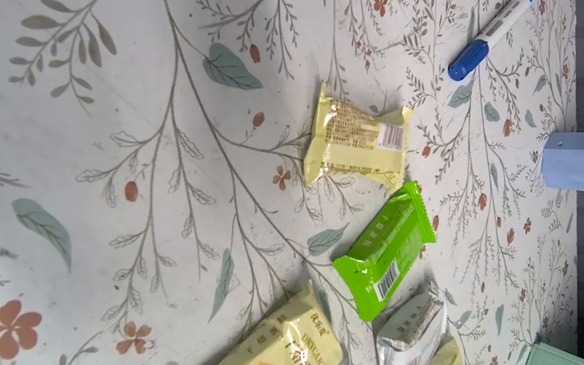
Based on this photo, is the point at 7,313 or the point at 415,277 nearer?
the point at 7,313

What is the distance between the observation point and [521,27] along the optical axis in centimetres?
36.9

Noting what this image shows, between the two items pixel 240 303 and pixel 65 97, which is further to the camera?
pixel 240 303

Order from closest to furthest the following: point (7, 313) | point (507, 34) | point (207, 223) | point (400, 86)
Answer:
point (7, 313) < point (207, 223) < point (400, 86) < point (507, 34)

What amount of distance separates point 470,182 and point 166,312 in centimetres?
27.7

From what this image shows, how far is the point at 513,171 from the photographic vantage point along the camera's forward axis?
38.8 cm

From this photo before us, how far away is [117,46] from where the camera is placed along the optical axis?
15.5cm

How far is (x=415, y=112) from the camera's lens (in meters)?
0.28

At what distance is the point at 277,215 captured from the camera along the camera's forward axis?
0.21 meters

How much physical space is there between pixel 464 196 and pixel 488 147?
56mm

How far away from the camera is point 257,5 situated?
19.3 centimetres

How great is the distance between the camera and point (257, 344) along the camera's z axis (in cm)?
19.7

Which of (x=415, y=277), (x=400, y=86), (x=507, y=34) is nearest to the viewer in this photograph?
(x=400, y=86)

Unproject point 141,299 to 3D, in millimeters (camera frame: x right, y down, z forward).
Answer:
(-68, 50, 170)

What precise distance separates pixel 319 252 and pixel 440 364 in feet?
0.54

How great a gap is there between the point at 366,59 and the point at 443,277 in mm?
189

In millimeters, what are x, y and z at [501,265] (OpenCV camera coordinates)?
(216, 80, 392)

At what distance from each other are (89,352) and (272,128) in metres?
0.13

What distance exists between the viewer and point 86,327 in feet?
0.52

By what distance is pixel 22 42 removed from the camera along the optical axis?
5.34 inches

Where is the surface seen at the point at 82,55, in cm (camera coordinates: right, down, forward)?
(-8.2, -4.7, 14.8)

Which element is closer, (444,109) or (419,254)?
(419,254)

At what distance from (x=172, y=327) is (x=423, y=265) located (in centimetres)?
20.6
